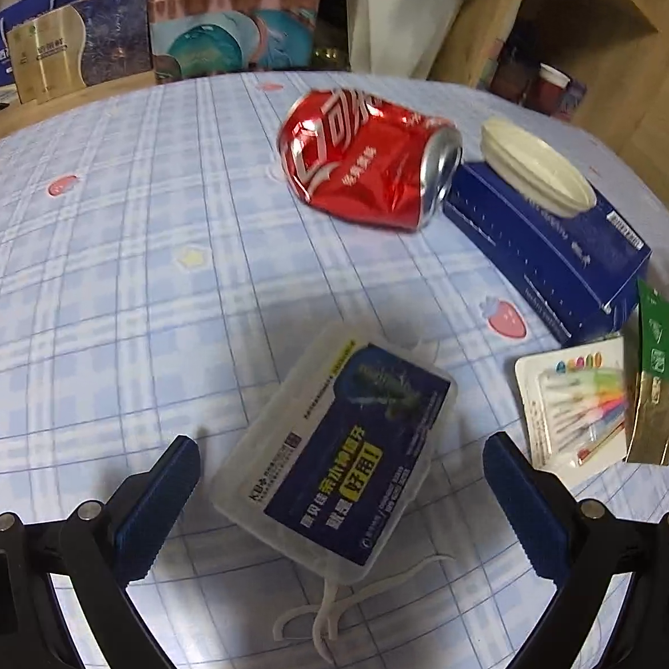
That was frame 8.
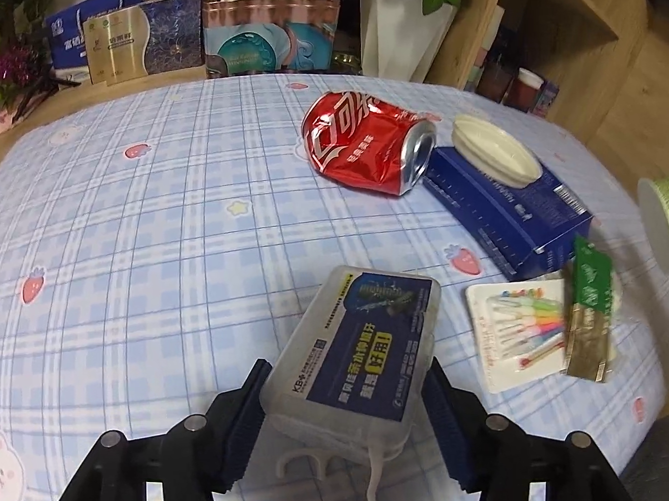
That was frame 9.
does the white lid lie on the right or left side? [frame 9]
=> right
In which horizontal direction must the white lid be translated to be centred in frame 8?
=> left
